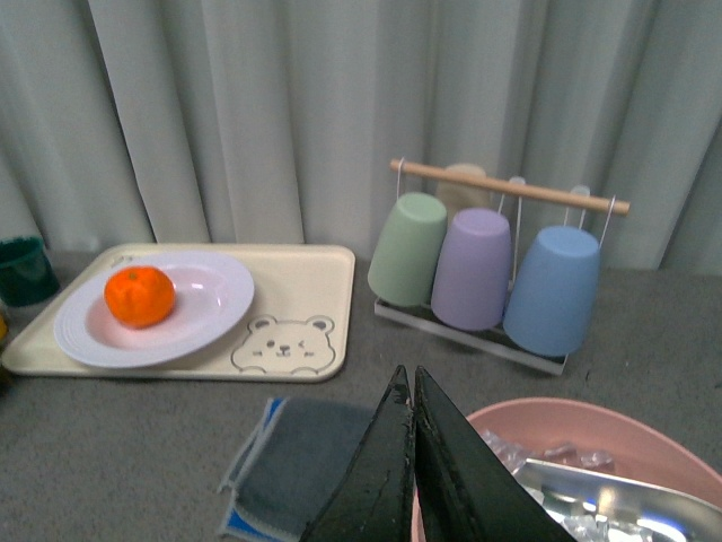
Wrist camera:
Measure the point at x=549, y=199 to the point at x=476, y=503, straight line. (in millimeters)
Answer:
about 443 mm
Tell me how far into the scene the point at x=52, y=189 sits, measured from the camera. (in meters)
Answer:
about 0.659 m
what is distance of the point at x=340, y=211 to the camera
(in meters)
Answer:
about 0.647 m
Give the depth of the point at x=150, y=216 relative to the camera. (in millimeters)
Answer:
about 655 mm
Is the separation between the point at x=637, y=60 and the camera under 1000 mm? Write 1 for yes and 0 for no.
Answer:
1
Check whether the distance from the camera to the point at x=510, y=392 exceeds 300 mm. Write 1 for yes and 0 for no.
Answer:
1
